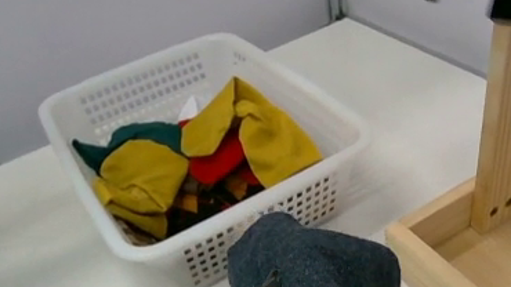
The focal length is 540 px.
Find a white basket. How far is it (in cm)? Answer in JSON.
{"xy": [144, 91], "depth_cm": 69.8}
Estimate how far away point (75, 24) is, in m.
0.78
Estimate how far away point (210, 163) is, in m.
0.57
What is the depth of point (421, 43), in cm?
87.2
